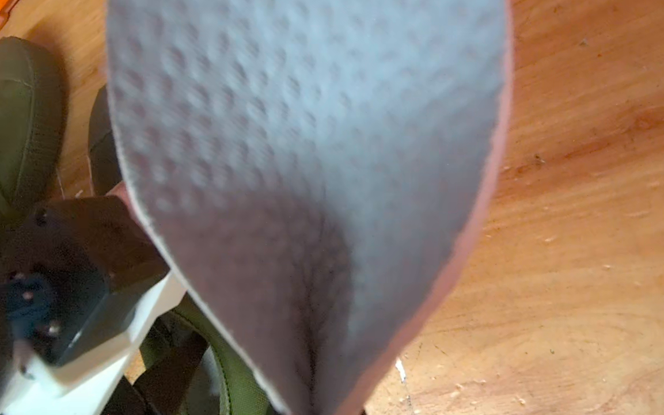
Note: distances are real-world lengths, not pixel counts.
Q: Can you estimate how far pixel (69, 33) is from pixel (558, 368)?
A: ~43.4 centimeters
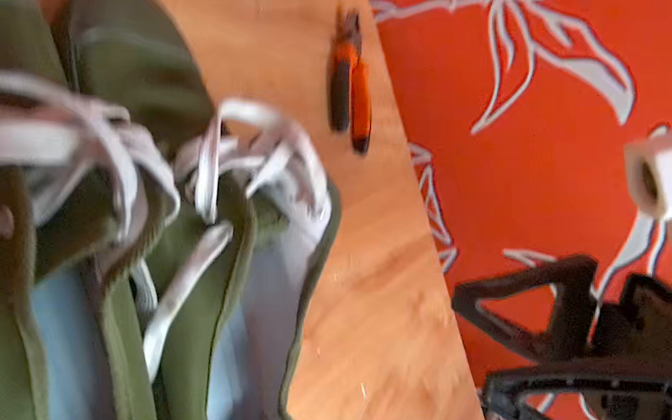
Q: Can you estimate how far pixel (554, 183) is from pixel (99, 180)?
A: ~66.9 centimeters
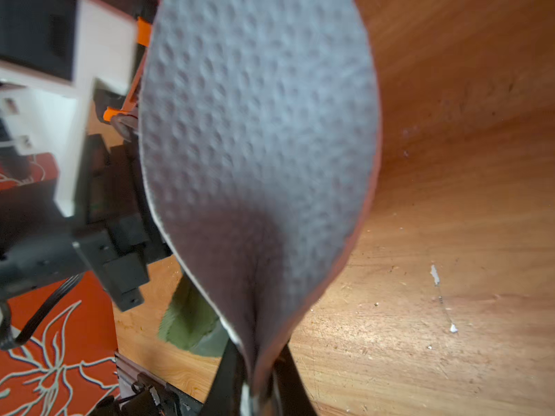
Q: Can you estimate how far pixel (408, 184) is from pixel (426, 202)?
A: ~1.6 centimeters
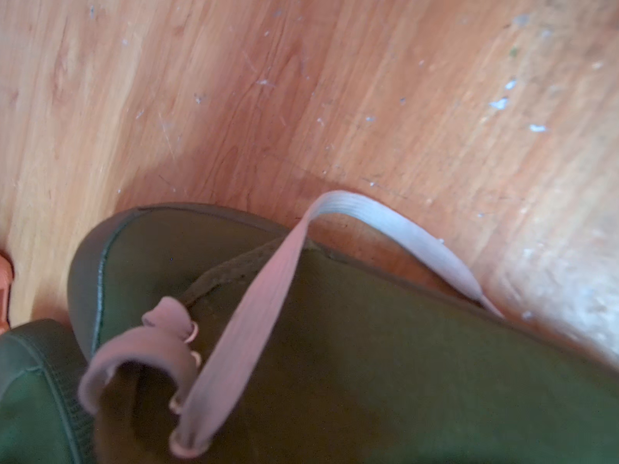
Q: Can you estimate how far pixel (55, 273) is from pixel (402, 115)?
A: ~27.8 centimeters
